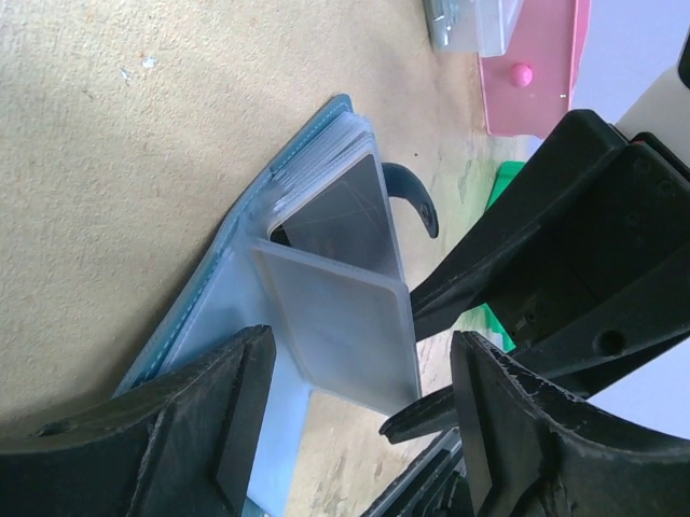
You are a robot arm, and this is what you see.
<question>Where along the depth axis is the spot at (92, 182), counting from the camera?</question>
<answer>11.6 centimeters</answer>
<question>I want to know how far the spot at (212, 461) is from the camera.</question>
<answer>9.9 centimeters</answer>
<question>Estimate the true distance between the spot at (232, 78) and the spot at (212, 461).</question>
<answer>11.1 centimeters</answer>
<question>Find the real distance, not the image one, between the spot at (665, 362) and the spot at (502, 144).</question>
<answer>42.6 centimeters</answer>
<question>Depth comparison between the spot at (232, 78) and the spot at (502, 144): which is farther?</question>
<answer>The spot at (502, 144)</answer>
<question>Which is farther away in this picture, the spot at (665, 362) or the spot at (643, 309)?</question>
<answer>The spot at (665, 362)</answer>
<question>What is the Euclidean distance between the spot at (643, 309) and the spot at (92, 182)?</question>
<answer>15.7 centimeters</answer>
